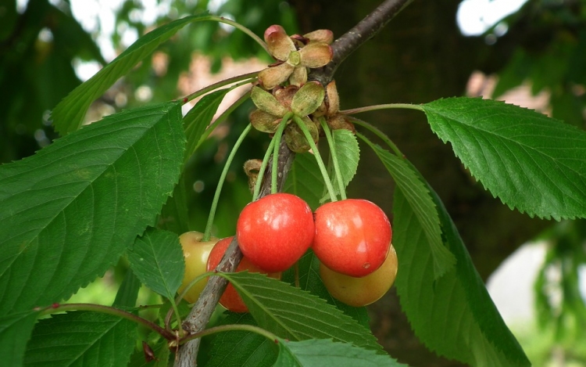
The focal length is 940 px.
> Between the red cherry at pixel (275,231) and the green leaf at pixel (296,312), how far is it? (Unit: mm) Format: JSON
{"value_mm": 25}
> how wide the red cherry at pixel (275,231) is? (Unit: mm) Format: JSON
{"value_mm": 21}
> Depth estimate for the red cherry at pixel (275,231), please. (Unit: mm) Format: JSON
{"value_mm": 241}
